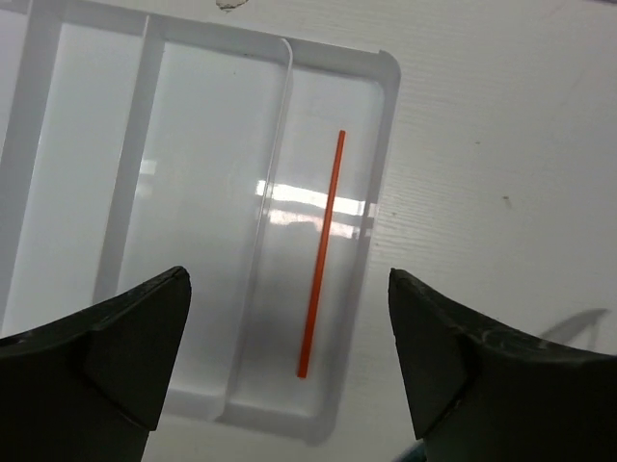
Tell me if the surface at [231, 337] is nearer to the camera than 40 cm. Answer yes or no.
Yes
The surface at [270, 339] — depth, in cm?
28.3
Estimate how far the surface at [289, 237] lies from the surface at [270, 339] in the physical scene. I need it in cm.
7.8
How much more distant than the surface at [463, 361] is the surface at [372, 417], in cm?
20.6
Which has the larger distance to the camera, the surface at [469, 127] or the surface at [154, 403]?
surface at [469, 127]
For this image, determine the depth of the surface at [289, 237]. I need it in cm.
28.4
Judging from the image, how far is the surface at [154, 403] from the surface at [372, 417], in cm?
21.5
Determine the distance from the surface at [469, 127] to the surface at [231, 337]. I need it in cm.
24.1
